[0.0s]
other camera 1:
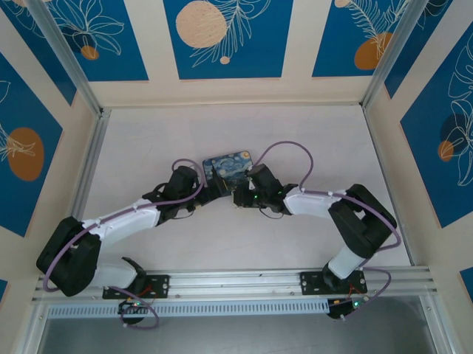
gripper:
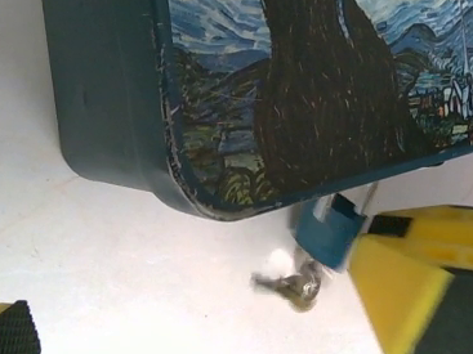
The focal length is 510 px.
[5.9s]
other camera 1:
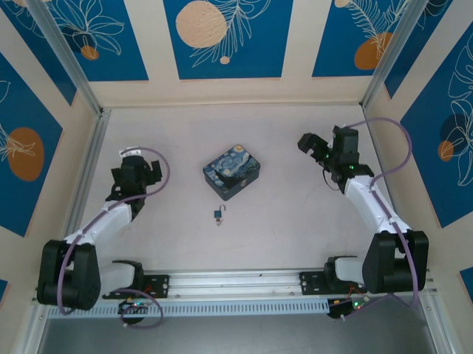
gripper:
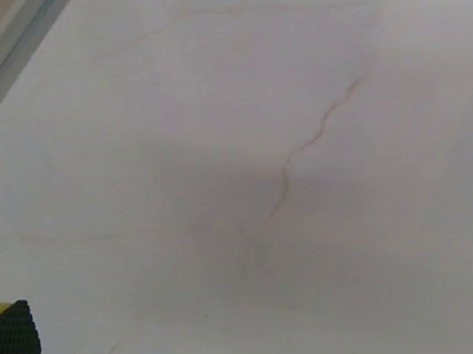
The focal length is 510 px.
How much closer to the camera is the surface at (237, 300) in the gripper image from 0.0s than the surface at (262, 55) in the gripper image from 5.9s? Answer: 10.4 centimeters
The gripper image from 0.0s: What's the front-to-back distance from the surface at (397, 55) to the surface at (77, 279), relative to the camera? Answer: 3.8 centimeters
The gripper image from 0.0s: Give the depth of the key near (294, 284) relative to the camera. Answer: 21.2 centimeters
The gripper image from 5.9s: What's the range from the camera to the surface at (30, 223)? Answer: 26.9 centimeters
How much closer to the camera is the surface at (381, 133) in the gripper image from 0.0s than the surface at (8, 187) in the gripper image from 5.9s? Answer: 16.3 centimeters
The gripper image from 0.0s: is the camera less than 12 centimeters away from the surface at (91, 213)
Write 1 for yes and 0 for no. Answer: 0
